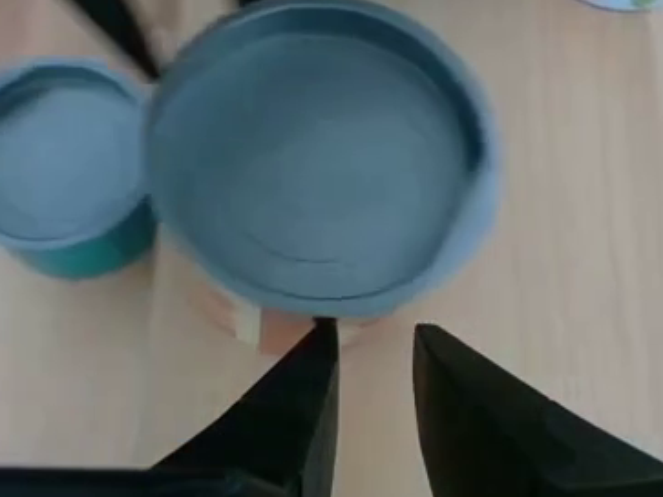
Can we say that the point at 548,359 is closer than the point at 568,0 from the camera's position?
Yes

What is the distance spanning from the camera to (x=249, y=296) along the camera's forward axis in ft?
0.334

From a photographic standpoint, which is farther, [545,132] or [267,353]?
[545,132]

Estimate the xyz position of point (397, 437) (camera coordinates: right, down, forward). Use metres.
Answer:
(0.016, 0.047, 0.146)

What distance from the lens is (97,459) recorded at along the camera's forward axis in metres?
0.179

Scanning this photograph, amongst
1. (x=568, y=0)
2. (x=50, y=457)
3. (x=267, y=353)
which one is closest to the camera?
(x=267, y=353)

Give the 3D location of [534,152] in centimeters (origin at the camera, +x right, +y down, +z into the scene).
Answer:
(6.1, -2.9, 17.8)

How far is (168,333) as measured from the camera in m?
0.147

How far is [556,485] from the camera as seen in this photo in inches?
2.20

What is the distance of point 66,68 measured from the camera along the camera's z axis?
184mm

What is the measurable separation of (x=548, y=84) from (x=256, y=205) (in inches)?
4.81

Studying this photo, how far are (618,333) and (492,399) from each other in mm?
105

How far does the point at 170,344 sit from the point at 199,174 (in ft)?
0.186

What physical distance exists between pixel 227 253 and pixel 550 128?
12.1 cm

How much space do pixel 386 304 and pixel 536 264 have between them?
0.257 feet

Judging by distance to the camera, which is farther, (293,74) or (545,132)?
(545,132)

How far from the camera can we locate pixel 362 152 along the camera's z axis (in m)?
0.114

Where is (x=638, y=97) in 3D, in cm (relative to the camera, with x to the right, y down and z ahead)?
(9.8, -4.8, 19.0)

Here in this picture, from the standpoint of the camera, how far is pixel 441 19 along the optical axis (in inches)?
7.49

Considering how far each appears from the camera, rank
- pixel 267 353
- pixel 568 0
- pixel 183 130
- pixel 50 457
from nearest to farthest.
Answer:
pixel 183 130 < pixel 267 353 < pixel 50 457 < pixel 568 0

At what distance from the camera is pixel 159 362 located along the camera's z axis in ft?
0.475

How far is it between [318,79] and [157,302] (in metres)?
0.071

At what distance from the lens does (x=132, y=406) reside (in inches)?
7.29
